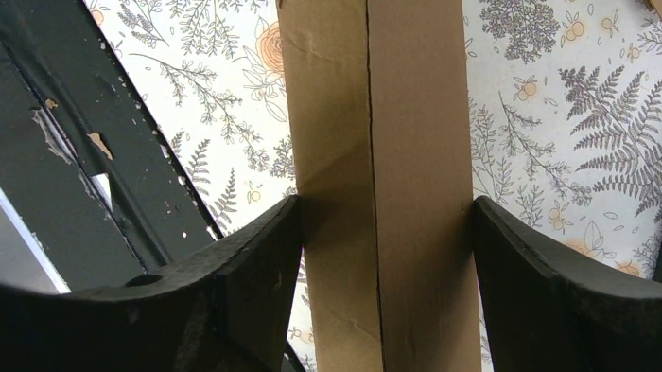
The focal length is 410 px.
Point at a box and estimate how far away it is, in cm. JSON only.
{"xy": [367, 2], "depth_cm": 10.5}
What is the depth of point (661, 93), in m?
0.33
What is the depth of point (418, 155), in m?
0.12
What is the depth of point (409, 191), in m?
0.12
